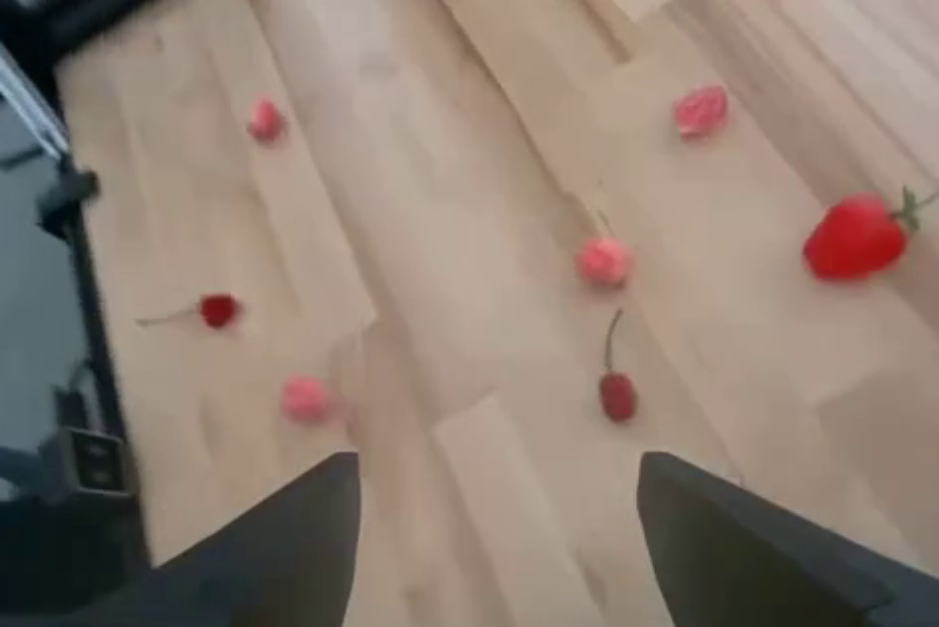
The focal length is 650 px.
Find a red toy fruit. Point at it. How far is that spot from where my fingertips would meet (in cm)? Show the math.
Where the fingertips would meet: at (512, 469), depth ≈ 10.9 cm
Red toy fruit: at (858, 241), depth ≈ 30.8 cm
Ahead = object depth - fingertip depth = 30.8 - 10.9 = 19.9 cm
Right of the fingertips ≈ 18.7 cm
Down from the fingertips ≈ -7.5 cm
Distance = sqrt(ahead^2 + right^2 + down^2) = sqrt(19.9^2 + 18.7^2 + (-7.5)^2) = 28.3 cm
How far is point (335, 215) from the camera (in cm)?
44.3
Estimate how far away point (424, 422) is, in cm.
37.7
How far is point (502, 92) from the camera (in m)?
0.432
